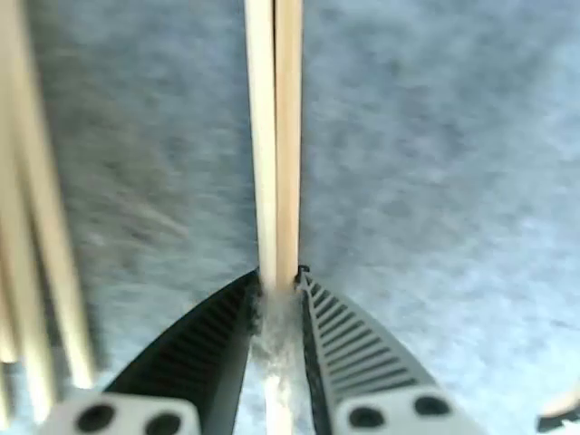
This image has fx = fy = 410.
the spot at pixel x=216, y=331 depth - 0.10 meters
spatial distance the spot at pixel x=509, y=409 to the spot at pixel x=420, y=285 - 0.10 meters
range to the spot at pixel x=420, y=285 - 0.14 meters
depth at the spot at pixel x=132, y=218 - 0.11 meters
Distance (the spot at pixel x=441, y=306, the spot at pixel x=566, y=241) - 0.05 meters
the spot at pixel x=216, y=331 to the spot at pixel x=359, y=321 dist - 0.04 meters
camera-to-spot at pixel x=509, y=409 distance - 0.19 meters
